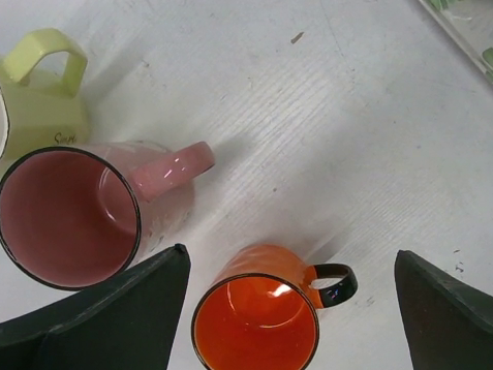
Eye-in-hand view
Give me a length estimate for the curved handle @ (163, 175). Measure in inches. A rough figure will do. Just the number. 2
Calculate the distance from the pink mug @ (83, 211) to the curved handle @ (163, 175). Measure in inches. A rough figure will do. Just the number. 4
